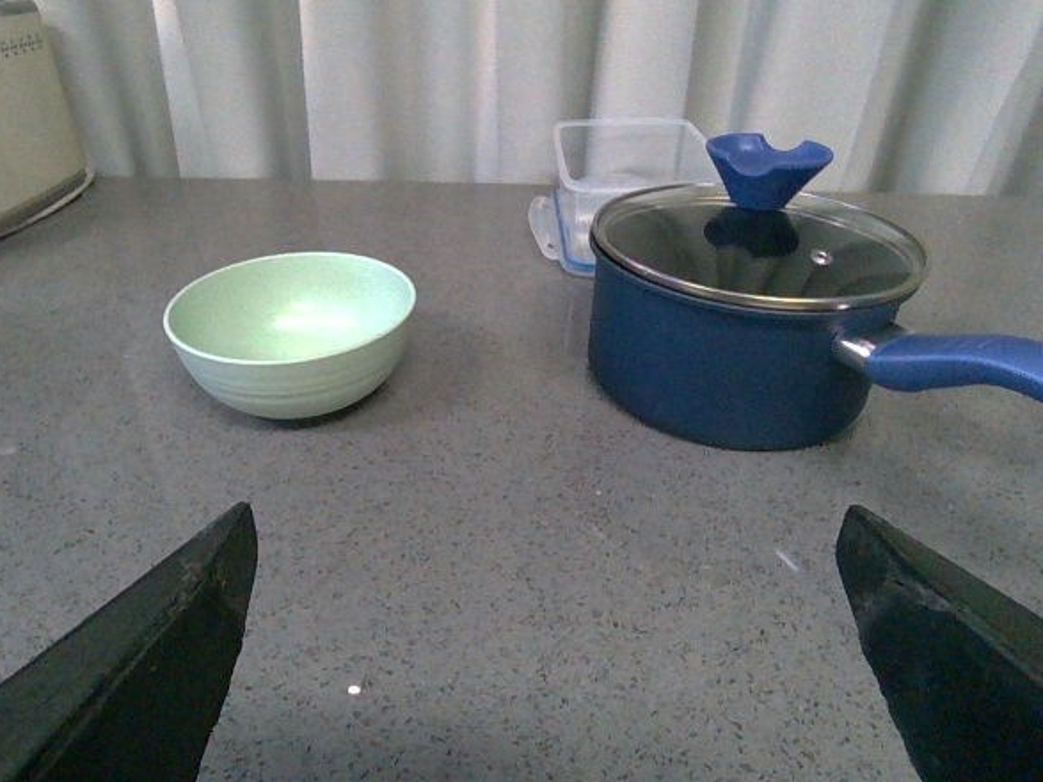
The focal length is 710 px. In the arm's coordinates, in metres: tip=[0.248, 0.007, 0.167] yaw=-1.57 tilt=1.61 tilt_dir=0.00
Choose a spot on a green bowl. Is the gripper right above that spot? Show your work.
Green bowl: at (286, 336)
Going straight down, the gripper lands: below the picture
Gap right in the picture ≈ -0.132 m
Gap up in the picture ≈ 0.326 m
Picture right, in the arm's axes = (cos(yaw), sin(yaw)) = (cos(-1.57), sin(-1.57)) = (0.001, -1.000)
Picture up, in the arm's axes = (-sin(yaw), cos(yaw)) = (1.000, 0.001)
Move = gap right · picture right + gap up · picture up = -0.132 · (0.001, -1.000) + 0.326 · (1.000, 0.001) = (0.326, 0.132) m
Target = tip + move = (0.248, 0.007) + (0.326, 0.132) = (0.574, 0.139) m
Length of the move = √(0.326² + 0.132²) = 0.352 m
Lined up (within 0.02 m)? 0.352 ≥ 0.02, so no
